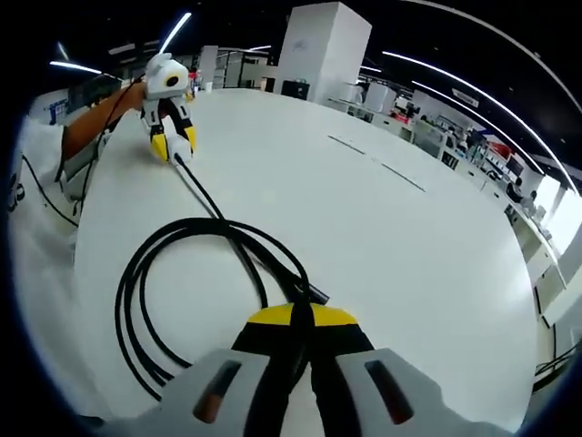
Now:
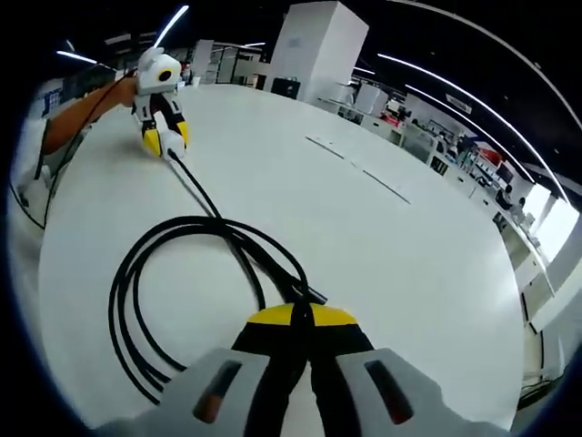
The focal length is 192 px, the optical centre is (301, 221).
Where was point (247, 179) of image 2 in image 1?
[296, 168]
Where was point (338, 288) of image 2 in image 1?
[383, 243]
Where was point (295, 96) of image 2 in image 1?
[305, 98]
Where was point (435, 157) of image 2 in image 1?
[445, 153]
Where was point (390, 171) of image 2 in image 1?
[406, 164]
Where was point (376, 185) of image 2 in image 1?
[396, 174]
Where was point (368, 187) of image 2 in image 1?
[390, 175]
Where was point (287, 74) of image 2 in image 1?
[296, 76]
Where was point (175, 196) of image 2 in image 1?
[237, 179]
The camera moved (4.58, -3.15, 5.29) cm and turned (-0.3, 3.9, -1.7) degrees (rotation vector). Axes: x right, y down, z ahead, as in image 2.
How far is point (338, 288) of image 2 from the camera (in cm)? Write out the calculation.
Match in image 1: (383, 243)
Lens distortion: small
With the camera's turn undone = (383, 243) rotated by (0.3, -3.9, 1.7) degrees = (367, 244)
Parallax in y = 244 − 288 = -44 px
Pixels from centre = 244 − 221 = 23 px
Depth = (focal length × move down − pixels from centre × move ahead) ÷ parallax = (192 × (-3.15) − 23 × 5.29) ÷ (-44) = (-604.8 − 121.67) ÷ (-44) = -726.47 ÷ (-44) = 16.5 cm
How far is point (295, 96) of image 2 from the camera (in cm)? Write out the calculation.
Match in image 1: (305, 98)
Lens distortion: too large to triangulate
Depth by eye ≈ 246.5 cm
